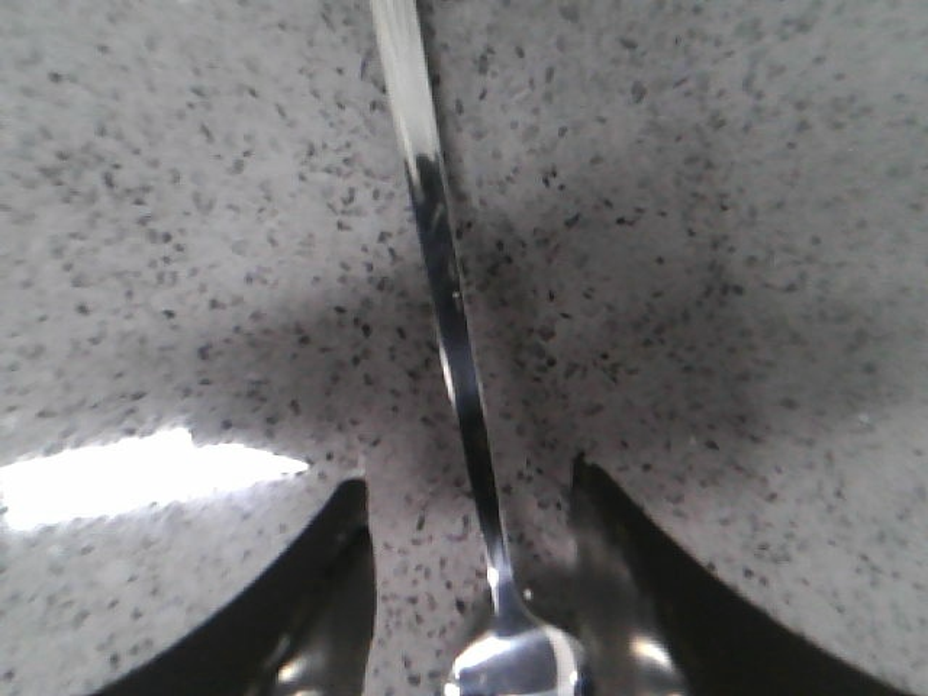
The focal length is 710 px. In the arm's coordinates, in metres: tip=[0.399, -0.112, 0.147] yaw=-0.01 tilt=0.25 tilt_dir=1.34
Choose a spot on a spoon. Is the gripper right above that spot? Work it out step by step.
Spoon: at (450, 332)
Where the gripper would land: (466, 463)
Offset right in the picture ≈ -0.003 m
Offset up in the picture ≈ 0.029 m
Picture right, in the arm's axes = (cos(yaw), sin(yaw)) = (cos(-0.01), sin(-0.01)) = (1.000, -0.010)
Picture up, in the arm's axes = (-sin(yaw), cos(yaw)) = (0.010, 1.000)
Move = offset right · picture right + offset up · picture up = -0.003 · (1.000, -0.010) + 0.029 · (0.010, 1.000) = (-0.003, 0.029) m
Target = tip + move = (0.399, -0.112) + (-0.003, 0.029) = (0.396, -0.083) m
Length of the move = √((-0.003)² + 0.029²) = 0.029 m
Lined up (within 0.02 m)? 0.029 ≥ 0.02, so no
